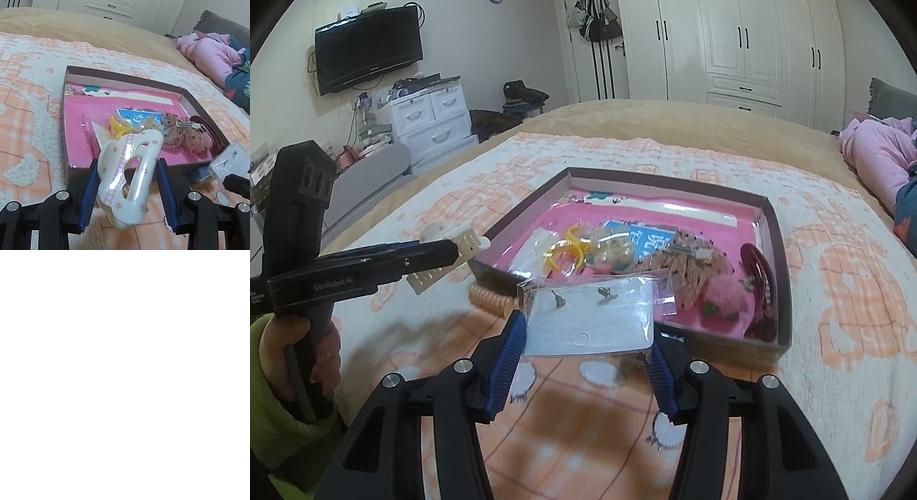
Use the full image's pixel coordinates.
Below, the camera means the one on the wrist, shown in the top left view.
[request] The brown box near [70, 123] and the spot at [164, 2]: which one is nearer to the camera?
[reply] The brown box near [70, 123].
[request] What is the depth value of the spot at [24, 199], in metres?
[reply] 0.139m.
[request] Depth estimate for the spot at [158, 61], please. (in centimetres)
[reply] 69.4cm.
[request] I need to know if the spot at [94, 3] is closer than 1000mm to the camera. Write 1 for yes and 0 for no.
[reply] 0
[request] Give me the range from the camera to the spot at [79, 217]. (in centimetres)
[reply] 6.8cm.
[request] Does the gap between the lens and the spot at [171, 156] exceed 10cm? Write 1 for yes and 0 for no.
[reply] 1
